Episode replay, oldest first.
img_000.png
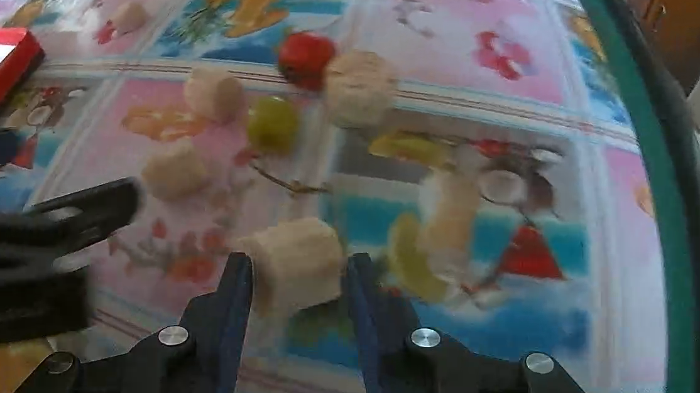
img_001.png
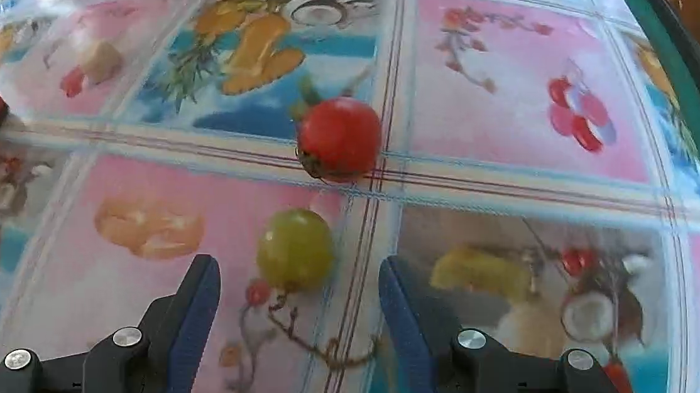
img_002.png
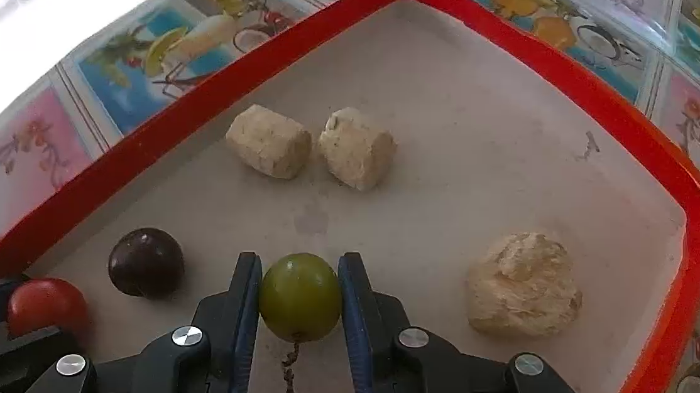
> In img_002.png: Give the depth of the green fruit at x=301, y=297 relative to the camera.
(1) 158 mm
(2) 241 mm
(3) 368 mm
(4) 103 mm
4
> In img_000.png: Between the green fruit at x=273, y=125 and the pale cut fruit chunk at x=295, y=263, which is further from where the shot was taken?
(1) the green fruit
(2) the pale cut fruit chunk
1
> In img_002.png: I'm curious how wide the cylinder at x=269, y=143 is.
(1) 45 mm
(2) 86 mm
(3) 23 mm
3
